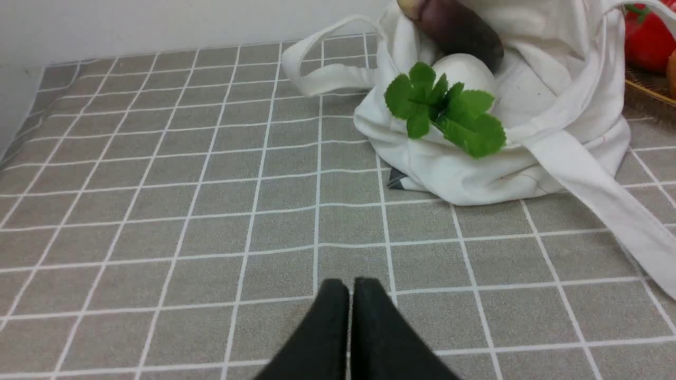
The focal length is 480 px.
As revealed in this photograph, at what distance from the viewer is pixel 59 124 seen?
45.5 cm

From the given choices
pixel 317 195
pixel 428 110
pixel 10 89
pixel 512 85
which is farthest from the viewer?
pixel 10 89

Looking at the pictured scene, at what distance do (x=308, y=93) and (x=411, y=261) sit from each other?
0.18 meters

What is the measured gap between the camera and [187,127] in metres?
0.43

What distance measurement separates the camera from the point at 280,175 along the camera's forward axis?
0.37 m

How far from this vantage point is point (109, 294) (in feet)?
0.97

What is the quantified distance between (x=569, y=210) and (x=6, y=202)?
0.41m

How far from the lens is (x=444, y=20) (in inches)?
15.19

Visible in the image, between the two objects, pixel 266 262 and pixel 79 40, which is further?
pixel 79 40

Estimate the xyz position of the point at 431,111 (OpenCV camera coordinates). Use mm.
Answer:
(58, -54, 305)

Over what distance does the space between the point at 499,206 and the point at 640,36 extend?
22.3 centimetres

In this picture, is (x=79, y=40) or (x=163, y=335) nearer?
(x=163, y=335)

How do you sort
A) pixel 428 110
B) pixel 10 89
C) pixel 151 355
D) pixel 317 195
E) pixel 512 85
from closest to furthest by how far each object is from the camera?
pixel 151 355 < pixel 428 110 < pixel 317 195 < pixel 512 85 < pixel 10 89

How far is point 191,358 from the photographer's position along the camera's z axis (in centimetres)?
25.8

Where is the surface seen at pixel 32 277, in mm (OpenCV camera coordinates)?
(-199, 53, 310)

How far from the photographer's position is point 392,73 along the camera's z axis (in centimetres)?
33.7

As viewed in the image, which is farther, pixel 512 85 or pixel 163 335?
pixel 512 85

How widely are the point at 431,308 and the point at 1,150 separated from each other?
0.42m

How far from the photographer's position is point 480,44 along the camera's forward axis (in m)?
0.41

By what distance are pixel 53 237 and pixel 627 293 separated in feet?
1.21

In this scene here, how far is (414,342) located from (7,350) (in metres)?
0.28

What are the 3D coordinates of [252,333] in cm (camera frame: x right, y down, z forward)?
(-4.9, 7.7, 26.6)

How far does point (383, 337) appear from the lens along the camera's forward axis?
86 millimetres
